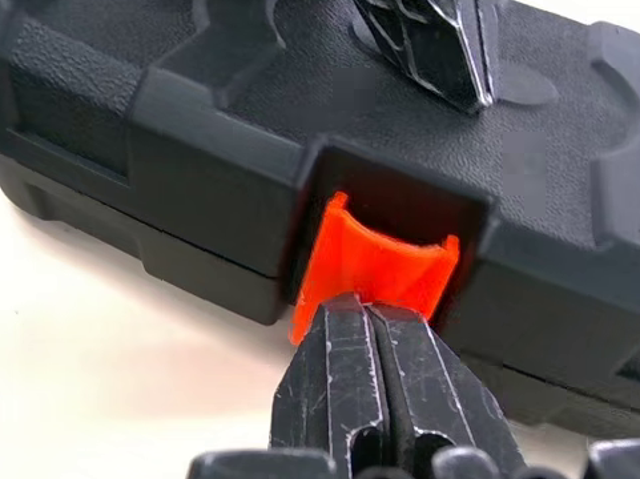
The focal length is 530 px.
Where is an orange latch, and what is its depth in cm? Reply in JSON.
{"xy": [374, 260], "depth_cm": 9.4}
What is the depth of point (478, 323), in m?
0.110
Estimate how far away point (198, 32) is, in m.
0.113
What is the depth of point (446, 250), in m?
0.099
